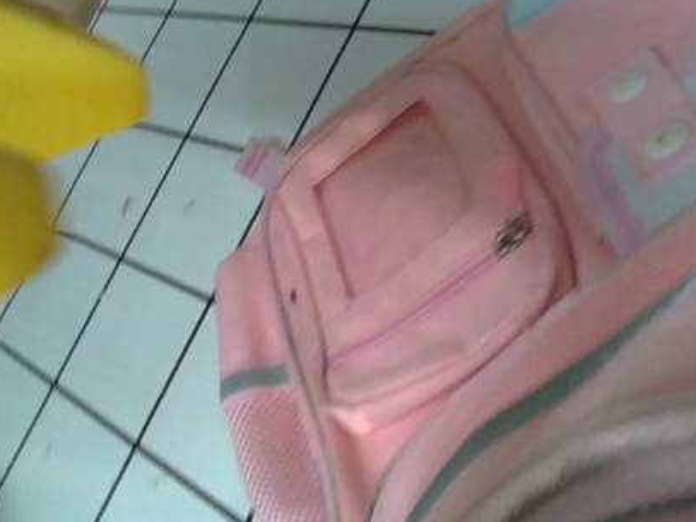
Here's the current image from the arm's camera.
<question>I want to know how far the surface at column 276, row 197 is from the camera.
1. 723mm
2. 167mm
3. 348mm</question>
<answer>3</answer>
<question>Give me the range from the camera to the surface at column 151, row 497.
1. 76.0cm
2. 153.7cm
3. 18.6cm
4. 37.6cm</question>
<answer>4</answer>
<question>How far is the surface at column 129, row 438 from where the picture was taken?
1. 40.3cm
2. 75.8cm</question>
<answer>1</answer>
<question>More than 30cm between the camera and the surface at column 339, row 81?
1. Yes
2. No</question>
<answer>1</answer>
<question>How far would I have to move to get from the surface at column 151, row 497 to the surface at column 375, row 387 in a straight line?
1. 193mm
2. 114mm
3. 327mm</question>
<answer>1</answer>
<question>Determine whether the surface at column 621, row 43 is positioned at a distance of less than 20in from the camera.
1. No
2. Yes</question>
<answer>2</answer>
